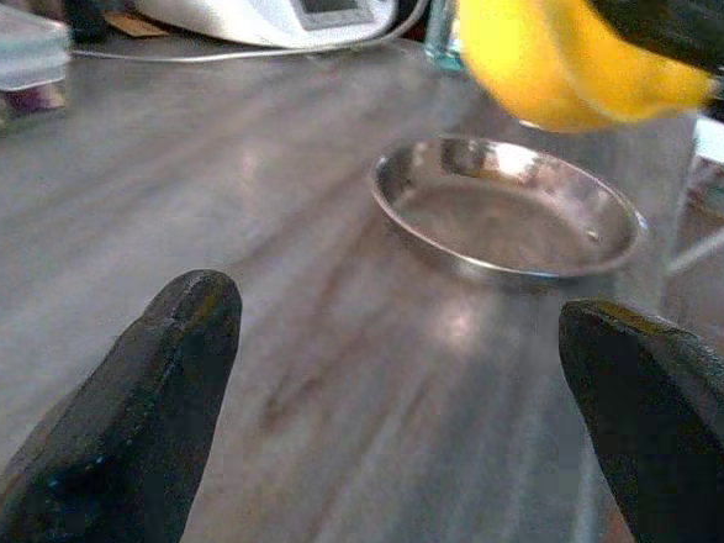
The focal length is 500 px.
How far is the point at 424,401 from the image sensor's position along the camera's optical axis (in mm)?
210

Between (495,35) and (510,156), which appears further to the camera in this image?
(510,156)

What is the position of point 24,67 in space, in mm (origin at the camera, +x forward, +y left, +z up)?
(320, 215, 130)

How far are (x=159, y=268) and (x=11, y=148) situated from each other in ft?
0.575

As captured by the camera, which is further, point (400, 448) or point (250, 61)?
point (250, 61)

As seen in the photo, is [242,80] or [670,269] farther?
[242,80]

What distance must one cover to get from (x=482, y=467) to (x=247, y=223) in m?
0.187

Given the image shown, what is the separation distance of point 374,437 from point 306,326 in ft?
0.212

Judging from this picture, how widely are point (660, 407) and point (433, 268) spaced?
0.698 feet

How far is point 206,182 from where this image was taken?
330mm

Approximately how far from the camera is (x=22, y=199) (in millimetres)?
292

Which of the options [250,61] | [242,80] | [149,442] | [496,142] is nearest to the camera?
[149,442]

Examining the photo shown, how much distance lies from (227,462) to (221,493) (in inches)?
0.45

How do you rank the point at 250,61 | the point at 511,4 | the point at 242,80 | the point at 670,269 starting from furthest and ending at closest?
the point at 250,61, the point at 242,80, the point at 670,269, the point at 511,4

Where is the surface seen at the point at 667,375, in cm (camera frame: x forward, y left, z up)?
(7.0, -4.4, -1.5)

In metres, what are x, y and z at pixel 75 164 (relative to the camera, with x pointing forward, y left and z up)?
(0.329, 0.187, 0.070)

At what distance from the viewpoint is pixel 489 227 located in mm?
323

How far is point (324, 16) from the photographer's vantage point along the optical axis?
1.870 feet

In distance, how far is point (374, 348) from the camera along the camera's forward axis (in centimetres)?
23.0

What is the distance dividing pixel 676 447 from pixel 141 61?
1.829 feet

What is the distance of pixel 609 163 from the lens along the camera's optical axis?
0.446 meters

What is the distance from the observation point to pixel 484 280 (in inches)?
10.98

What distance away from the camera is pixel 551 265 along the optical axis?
0.974 ft
